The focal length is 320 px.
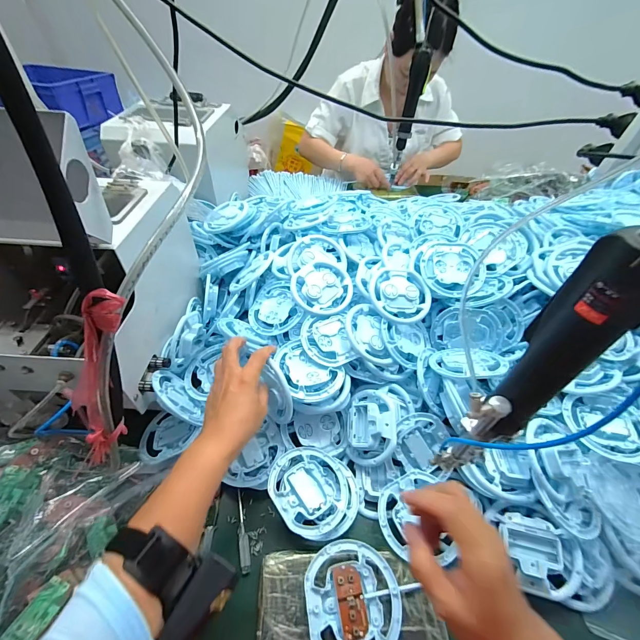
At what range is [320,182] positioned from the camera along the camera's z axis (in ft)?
3.60

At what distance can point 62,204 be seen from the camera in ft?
0.56

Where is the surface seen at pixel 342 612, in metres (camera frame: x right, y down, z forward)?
(0.024, 0.305, 0.334)

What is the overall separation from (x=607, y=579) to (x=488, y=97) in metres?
1.21

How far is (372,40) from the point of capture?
3.628 feet

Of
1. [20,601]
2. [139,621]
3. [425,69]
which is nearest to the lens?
[139,621]

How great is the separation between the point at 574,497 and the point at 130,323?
591mm

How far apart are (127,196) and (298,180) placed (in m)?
0.71

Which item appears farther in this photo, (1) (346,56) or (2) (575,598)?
(1) (346,56)

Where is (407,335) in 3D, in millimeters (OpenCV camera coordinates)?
(144, 26, 532)

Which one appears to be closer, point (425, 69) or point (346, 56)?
point (425, 69)

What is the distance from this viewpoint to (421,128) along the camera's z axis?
1102mm

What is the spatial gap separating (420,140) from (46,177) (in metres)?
1.23

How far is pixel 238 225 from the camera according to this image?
687mm

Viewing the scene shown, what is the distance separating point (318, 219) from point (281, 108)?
145.9 cm

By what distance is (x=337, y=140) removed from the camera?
1148 millimetres

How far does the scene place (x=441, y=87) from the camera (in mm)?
1042

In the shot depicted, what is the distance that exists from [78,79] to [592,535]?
190.6 cm

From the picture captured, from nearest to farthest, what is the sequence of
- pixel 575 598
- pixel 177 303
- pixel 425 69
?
pixel 575 598
pixel 177 303
pixel 425 69

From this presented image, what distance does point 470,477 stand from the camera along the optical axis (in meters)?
0.44

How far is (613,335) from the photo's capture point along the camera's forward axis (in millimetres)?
196

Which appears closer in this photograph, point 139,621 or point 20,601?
point 139,621

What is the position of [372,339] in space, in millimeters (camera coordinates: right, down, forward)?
(80, 30, 495)
